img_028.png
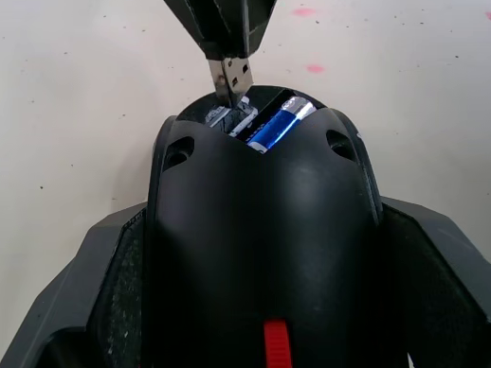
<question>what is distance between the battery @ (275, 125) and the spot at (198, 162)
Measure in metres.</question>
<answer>About 0.022 meters apart.</answer>
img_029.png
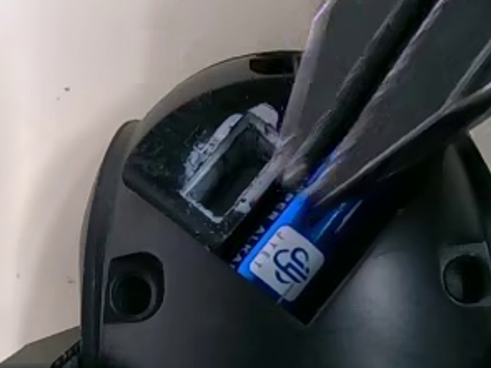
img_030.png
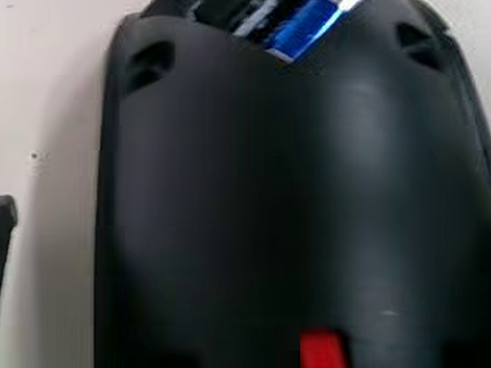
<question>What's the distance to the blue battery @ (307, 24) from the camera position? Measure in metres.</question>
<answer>Its depth is about 0.106 meters.</answer>
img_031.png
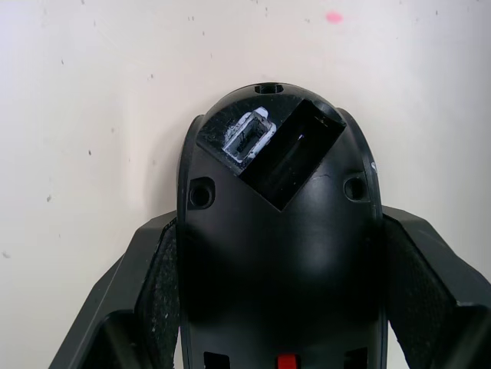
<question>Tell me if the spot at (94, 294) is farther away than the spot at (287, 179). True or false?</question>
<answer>false</answer>
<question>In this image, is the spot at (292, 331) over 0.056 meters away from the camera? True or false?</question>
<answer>true</answer>
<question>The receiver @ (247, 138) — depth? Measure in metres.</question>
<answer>Estimated at 0.082 meters.</answer>
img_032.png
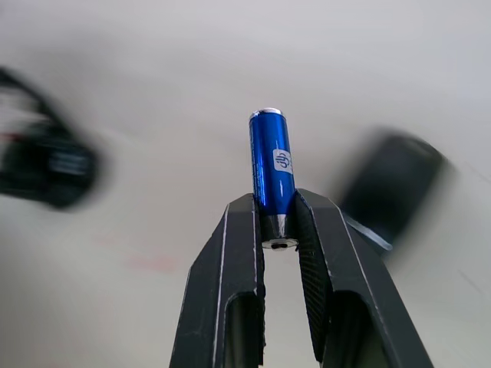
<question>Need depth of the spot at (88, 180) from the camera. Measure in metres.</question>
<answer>Somewhere near 0.229 meters.</answer>
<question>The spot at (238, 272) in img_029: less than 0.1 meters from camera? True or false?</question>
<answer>true</answer>
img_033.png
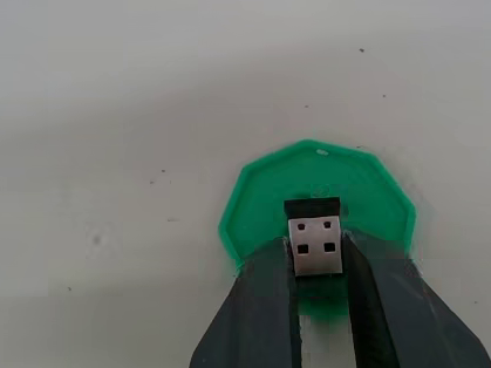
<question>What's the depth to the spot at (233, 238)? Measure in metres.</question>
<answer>Approximately 0.114 meters.</answer>
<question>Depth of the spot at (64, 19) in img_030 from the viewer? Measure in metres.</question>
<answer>0.125 meters.</answer>
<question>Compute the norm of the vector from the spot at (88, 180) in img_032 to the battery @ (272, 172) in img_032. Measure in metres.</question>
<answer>That's roughly 0.182 meters.</answer>
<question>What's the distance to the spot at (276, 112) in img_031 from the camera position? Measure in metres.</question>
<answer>About 0.084 meters.</answer>
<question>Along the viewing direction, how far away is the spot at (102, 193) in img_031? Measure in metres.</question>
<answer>It's roughly 0.103 meters from the lens.</answer>
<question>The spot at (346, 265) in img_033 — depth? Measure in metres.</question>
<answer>Close to 0.093 meters.</answer>
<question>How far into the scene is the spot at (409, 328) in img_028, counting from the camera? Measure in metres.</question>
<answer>0.075 meters.</answer>
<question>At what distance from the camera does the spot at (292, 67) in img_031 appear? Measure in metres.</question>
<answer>I'd estimate 0.109 meters.</answer>
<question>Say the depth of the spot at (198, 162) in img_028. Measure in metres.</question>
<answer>The camera is 0.091 meters from the spot at (198, 162) in img_028.</answer>
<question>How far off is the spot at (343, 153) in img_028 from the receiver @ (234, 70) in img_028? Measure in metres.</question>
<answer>About 0.036 meters.</answer>
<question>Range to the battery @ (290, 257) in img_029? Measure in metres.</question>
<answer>About 0.077 meters.</answer>
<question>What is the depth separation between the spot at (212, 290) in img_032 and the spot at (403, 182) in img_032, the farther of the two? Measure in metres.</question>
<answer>The spot at (403, 182) in img_032 sits 0.117 meters further back.</answer>
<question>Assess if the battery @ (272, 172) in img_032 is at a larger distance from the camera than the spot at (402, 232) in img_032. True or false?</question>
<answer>false</answer>
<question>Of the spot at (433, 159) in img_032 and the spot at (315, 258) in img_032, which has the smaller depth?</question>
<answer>That's the spot at (315, 258) in img_032.</answer>
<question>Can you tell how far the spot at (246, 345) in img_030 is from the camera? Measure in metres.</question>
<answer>It's about 0.077 meters away.</answer>
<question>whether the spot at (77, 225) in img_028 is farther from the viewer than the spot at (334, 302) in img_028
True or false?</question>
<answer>true</answer>
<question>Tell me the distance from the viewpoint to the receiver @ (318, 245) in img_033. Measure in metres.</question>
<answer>I'd say 0.099 meters.</answer>
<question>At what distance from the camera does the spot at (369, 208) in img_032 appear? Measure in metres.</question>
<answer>Roughly 0.178 meters.</answer>
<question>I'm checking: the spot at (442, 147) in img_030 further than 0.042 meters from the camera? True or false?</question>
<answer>true</answer>
